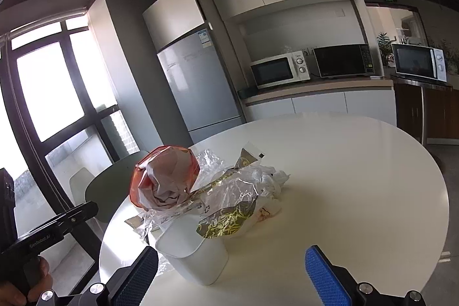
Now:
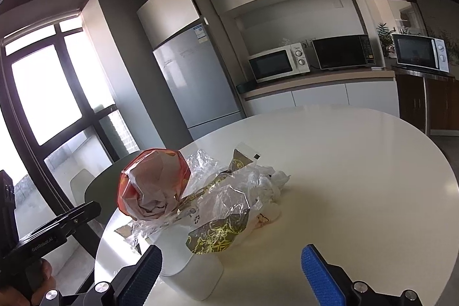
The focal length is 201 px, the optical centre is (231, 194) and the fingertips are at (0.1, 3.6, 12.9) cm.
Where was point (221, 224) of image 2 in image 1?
[231, 211]
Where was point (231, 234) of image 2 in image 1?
[240, 218]
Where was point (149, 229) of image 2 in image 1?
[160, 219]
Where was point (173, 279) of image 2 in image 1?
[184, 261]
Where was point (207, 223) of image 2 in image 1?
[218, 211]
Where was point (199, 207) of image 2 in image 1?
[209, 199]
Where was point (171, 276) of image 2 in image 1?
[183, 259]
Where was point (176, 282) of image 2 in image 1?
[186, 265]
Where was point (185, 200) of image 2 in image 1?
[194, 194]
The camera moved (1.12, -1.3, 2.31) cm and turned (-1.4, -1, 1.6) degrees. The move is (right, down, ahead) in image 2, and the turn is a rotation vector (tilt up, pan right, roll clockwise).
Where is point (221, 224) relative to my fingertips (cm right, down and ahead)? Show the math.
Same point in image 1: (231, 211)
Lens distortion: small
Corrected for the turn = (231, 211) rotated by (1.4, 1, -1.6) degrees = (235, 206)
Shift in y = 206 - 224 = -18 px
Pixels from centre = 206 - 194 = 12 px
Depth = (focal length · move down - pixels from centre · move ahead) / shift = (201 · (-1.3) - 12 · 2.31) / (-18) = (-261.3 - 27.72) / (-18) = -289.02 / (-18) = 16.1 cm
Right of the camera = (x - centre x) · depth / focal length = (221 - 231) · 16.1 / 201 = -0.8 cm
Down from the camera = (y - centre y) · depth / focal length = (224 - 194) · 16.1 / 201 = 2.4 cm
Offset = (right, down, depth) - fingertips = (-0.8, 2.4, 16.1) - (0.1, 3.6, 12.9) = (-0.9, -1.2, 3.2) cm
Between the fingers? no
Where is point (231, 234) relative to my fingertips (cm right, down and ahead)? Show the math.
Same point in image 1: (240, 218)
Lens distortion: small
Corrected for the turn = (240, 218) rotated by (1.4, 1, -1.6) degrees = (244, 213)
Shift in y = 213 - 234 = -21 px
Pixels from centre = 213 - 194 = 19 px
Depth = (focal length · move down - pixels from centre · move ahead) / shift = (201 · (-1.3) - 19 · 2.31) / (-21) = (-261.3 - 43.89) / (-21) = -305.19 / (-21) = 14.5 cm
Right of the camera = (x - centre x) · depth / focal length = (231 - 231) · 14.5 / 201 = 0.0 cm
Down from the camera = (y - centre y) · depth / focal length = (234 - 194) · 14.5 / 201 = 2.9 cm
Offset = (right, down, depth) - fingertips = (0.0, 2.9, 14.5) - (0.1, 3.6, 12.9) = (-0.1, -0.7, 1.6) cm
Between the fingers? no
